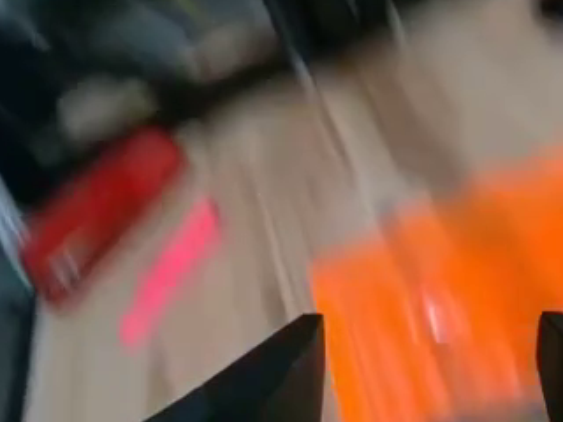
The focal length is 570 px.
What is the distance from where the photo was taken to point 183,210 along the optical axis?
541 millimetres

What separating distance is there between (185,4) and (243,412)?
917mm

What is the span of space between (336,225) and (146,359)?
17.5 centimetres

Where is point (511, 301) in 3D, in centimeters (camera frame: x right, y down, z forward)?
(14.2, 5.6, 33.4)

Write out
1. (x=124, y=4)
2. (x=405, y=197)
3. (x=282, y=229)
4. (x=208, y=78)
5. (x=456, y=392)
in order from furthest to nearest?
(x=124, y=4) > (x=208, y=78) > (x=282, y=229) > (x=405, y=197) > (x=456, y=392)

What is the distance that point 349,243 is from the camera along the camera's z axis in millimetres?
424

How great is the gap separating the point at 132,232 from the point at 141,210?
0.073 ft

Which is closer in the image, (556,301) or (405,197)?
(556,301)

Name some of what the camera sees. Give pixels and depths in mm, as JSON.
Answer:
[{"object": "lid", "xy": [514, 266], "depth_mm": 347}]

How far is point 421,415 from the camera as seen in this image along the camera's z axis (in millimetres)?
317

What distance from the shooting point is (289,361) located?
8.0 centimetres

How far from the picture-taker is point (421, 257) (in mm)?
385

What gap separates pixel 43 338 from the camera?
1.698 feet

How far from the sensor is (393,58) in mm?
543

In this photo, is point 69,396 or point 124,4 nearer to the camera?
point 69,396

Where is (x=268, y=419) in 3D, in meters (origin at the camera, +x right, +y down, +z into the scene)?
(-0.001, 0.025, 0.069)

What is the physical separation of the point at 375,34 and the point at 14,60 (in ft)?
1.078

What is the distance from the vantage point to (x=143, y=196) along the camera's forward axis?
0.552m
